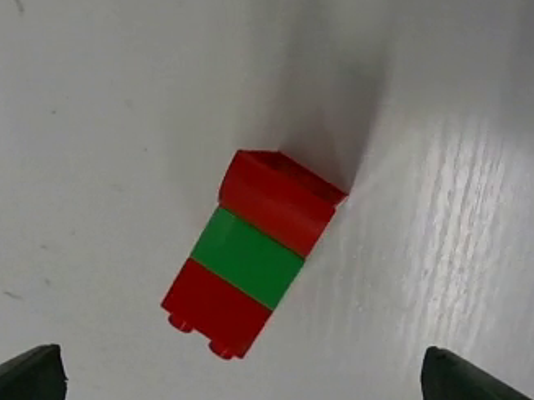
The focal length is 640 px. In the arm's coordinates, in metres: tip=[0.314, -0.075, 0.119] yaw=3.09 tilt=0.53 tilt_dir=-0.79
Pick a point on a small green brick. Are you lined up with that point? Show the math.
Small green brick: pixel (235, 250)
Spot straight below the gripper: (367, 203)
Gap right in the picture ≈ -0.025 m
Gap up in the picture ≈ 0.002 m
Picture right, in the arm's axes = (cos(yaw), sin(yaw)) = (cos(3.09), sin(3.09)) = (-0.999, 0.052)
Picture up, in the arm's axes = (-sin(yaw), cos(yaw)) = (-0.052, -0.999)
Move = gap right × picture right + gap up × picture up = -0.025 × (-0.999, 0.052) + 0.002 × (-0.052, -0.999) = (0.025, -0.003) m
New position = tip + move = (0.314, -0.075) + (0.025, -0.003) = (0.339, -0.078) m
Distance to move = √(0.025² + (-0.003)²) = 0.025 m
Lined up (within 0.02 m)? 0.025 ≥ 0.02, so no
